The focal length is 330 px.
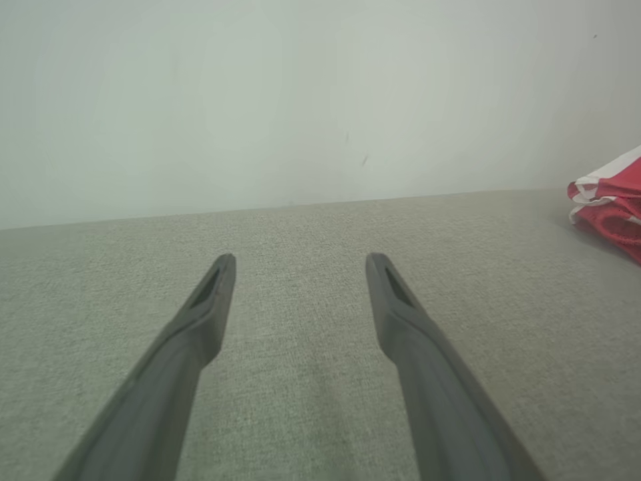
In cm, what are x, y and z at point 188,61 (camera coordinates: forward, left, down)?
(40.1, 16.6, -22.6)

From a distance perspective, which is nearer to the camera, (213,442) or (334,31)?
(213,442)

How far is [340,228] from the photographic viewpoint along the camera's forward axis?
29.6 centimetres

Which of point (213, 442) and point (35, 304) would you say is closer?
point (213, 442)

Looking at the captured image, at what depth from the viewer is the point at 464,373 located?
67 mm

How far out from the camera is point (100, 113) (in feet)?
1.30

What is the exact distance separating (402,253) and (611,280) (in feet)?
0.51

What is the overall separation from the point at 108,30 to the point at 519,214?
0.51 meters

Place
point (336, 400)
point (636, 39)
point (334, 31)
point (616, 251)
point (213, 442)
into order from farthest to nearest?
point (636, 39)
point (334, 31)
point (616, 251)
point (336, 400)
point (213, 442)

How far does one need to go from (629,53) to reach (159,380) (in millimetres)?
845

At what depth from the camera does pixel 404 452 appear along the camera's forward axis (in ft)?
0.42

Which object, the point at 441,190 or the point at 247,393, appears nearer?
the point at 247,393

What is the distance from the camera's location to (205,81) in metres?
0.42

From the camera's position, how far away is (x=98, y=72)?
1.238 ft

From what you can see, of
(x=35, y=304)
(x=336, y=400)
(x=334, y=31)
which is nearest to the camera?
(x=336, y=400)

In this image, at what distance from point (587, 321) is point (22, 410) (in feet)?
1.03

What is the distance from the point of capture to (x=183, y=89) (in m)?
0.41

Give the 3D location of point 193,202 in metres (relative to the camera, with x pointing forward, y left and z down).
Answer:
(0.480, 0.193, -0.058)

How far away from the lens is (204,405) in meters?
0.14

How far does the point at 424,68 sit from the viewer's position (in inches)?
19.27

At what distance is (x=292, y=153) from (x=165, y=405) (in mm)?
462

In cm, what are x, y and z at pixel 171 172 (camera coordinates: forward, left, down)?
(45.3, 21.3, -9.8)

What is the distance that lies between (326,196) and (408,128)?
167 mm
